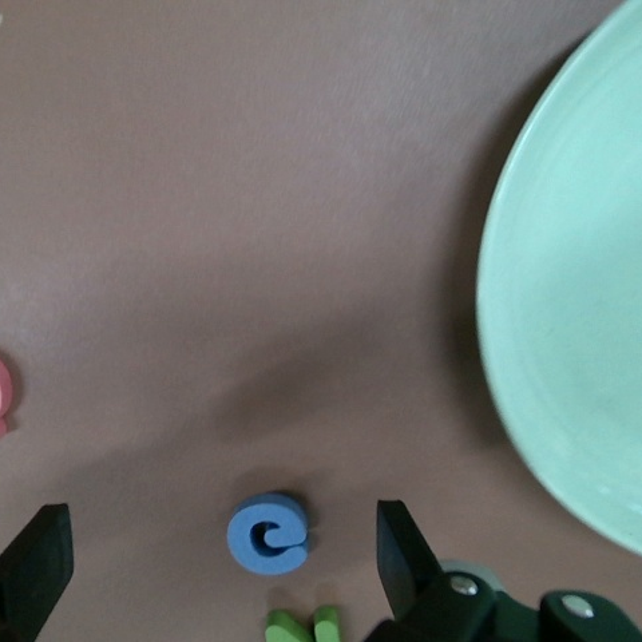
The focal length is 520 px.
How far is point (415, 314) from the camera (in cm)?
18.4
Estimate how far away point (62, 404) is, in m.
0.20
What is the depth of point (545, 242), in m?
0.17
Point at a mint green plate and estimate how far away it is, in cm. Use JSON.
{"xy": [581, 264], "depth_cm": 17.3}
